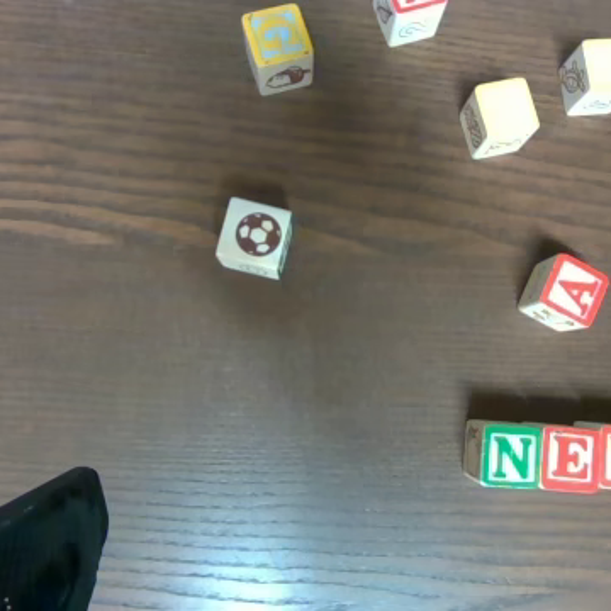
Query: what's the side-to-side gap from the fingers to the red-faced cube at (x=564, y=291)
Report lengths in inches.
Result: right 3.9 in
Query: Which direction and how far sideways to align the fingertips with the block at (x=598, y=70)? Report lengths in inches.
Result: right 4.9 in
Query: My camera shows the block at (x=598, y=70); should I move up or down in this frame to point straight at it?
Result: up
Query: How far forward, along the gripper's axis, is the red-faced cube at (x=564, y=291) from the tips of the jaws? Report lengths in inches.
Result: 7.2 in
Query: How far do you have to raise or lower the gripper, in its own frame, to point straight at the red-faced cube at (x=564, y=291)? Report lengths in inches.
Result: down 1.7 in
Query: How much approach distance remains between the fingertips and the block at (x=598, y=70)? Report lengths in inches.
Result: 10.0 in
